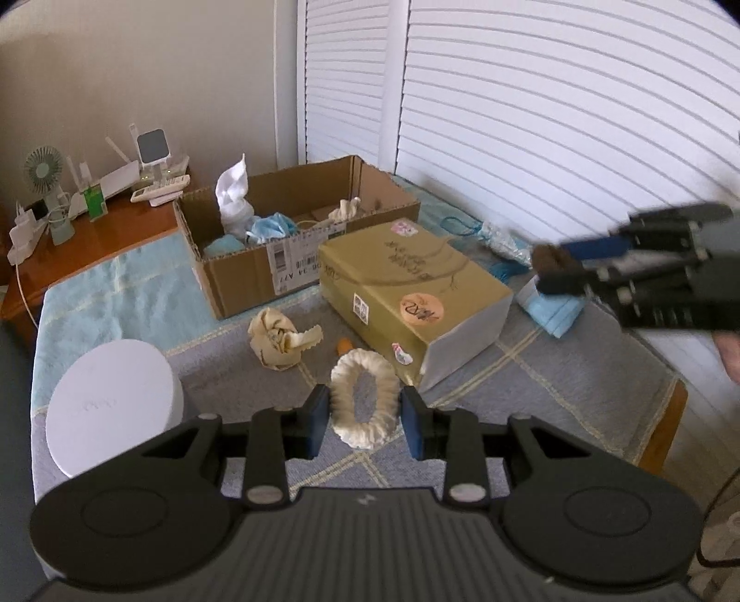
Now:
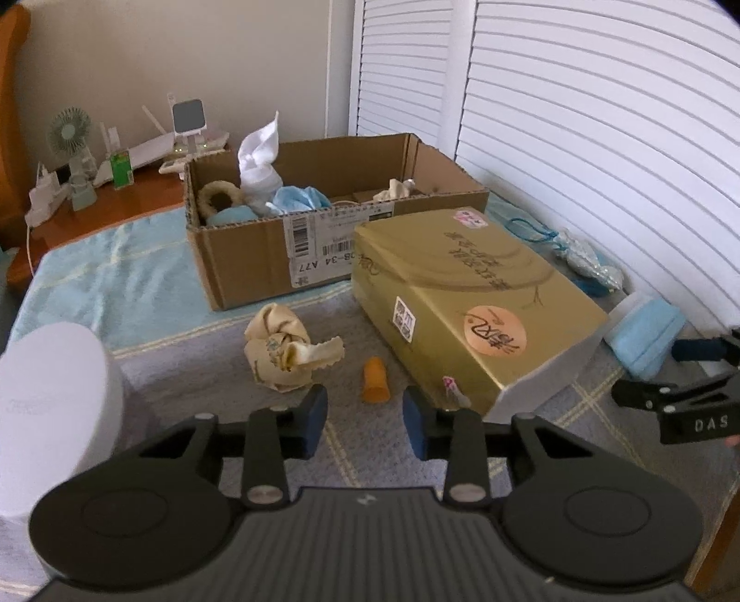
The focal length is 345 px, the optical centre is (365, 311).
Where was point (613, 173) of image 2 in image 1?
[529, 170]
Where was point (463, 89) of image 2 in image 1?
[399, 103]
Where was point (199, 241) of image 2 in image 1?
[206, 269]
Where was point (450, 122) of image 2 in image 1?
[389, 132]
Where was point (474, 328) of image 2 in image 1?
[407, 308]
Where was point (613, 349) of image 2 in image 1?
[530, 314]
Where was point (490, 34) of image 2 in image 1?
[421, 54]
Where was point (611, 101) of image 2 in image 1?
[525, 108]
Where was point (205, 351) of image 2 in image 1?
[217, 351]
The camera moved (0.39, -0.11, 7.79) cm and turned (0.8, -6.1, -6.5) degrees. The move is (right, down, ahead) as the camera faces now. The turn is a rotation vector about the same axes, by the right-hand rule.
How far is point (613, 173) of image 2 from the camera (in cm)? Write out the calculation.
In image 1: (529, 170)
Lens distortion: too large to triangulate
Depth by eye ≈ 26.5 cm
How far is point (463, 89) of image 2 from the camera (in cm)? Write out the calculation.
In image 1: (399, 103)
Lens distortion: too large to triangulate
Depth by eye ≈ 41.1 cm
